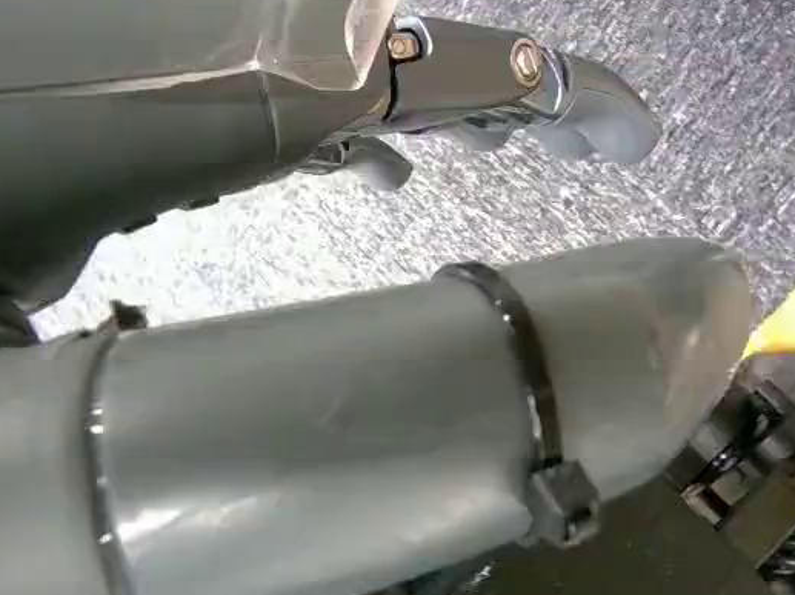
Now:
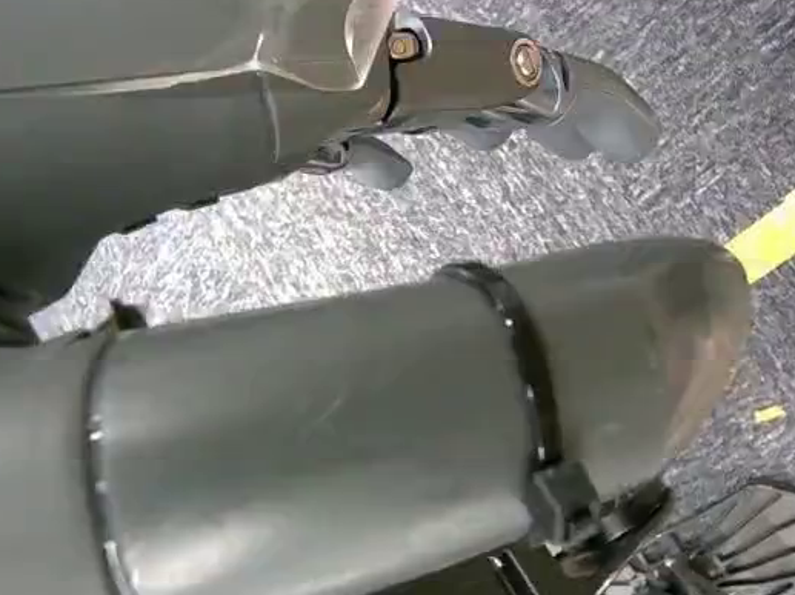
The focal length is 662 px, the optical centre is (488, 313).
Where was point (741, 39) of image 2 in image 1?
[792, 47]
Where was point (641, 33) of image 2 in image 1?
[683, 64]
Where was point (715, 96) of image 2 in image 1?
[776, 109]
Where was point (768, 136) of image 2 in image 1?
out of view
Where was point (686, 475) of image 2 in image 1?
out of view
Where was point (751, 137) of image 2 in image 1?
out of view
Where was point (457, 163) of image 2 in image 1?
[513, 234]
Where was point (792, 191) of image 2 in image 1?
out of view
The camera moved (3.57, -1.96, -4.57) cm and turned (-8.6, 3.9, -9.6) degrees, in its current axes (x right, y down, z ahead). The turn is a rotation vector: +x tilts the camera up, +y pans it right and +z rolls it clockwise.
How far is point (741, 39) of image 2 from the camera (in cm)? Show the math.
Same point in image 1: (792, 47)
Lens distortion: small
Without the rotation = (792, 47) rotated by (8.6, -3.9, 9.6) degrees = (807, -11)
Shift in x = 807 - 741 = 66 px
Pixels from centre = 807 - 488 = 319 px
Depth = (focal length * move right - pixels from centre * move ahead) / shift = (662 * 3.57 - 319 * (-4.57)) / 66 = (2363.34 - (-1457.83)) / 66 = 3821.17 / 66 = 57.9 cm
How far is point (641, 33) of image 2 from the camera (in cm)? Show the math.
Same point in image 1: (683, 64)
Lens distortion: small
Without the rotation = (683, 64) rotated by (8.6, -3.9, 9.6) degrees = (695, -15)
Shift in x = 695 - 641 = 54 px
Pixels from centre = 695 - 488 = 207 px
Depth = (focal length * move right - pixels from centre * move ahead) / shift = (662 * 3.57 - 207 * (-4.57)) / 54 = (2363.34 - (-945.99)) / 54 = 3309.33 / 54 = 61.3 cm
